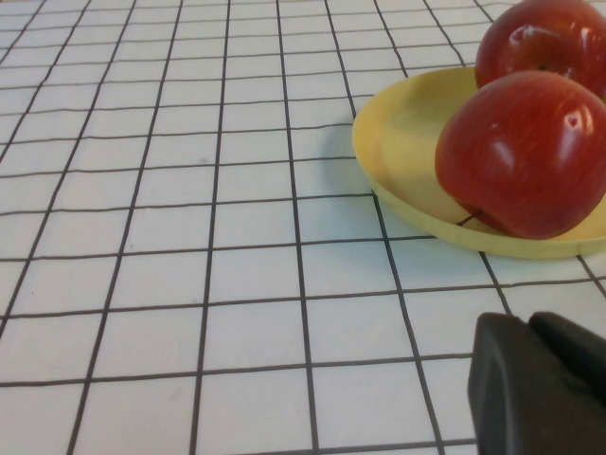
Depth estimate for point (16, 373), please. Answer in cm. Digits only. 24.9
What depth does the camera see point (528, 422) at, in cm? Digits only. 7.3
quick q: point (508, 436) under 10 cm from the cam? yes
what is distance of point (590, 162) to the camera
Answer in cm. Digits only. 24.3
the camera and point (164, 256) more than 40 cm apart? no
